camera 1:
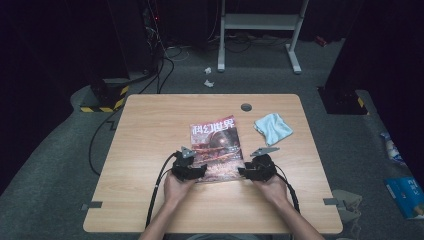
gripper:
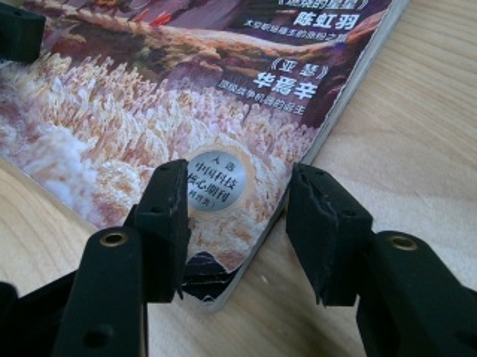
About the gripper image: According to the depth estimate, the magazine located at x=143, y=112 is 13 centimetres from the camera.
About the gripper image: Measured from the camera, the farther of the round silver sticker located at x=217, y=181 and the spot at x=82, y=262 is the round silver sticker located at x=217, y=181.
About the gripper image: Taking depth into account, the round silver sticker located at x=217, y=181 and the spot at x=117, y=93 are 7 centimetres apart.
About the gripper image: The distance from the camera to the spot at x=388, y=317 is 6 centimetres.
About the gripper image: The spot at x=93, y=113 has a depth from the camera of 14 centimetres.
